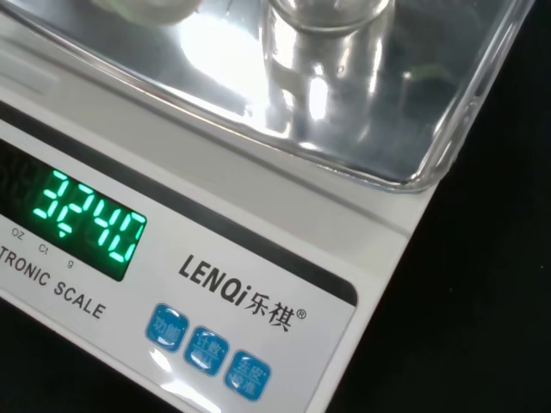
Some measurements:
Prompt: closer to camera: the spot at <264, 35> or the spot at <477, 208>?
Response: The spot at <264, 35>

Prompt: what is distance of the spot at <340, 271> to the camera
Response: 6.5 inches

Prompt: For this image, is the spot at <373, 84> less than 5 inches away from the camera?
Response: No

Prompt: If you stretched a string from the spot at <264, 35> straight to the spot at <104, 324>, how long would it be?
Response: 4.6 inches

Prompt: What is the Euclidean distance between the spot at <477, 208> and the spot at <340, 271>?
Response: 3.8 inches

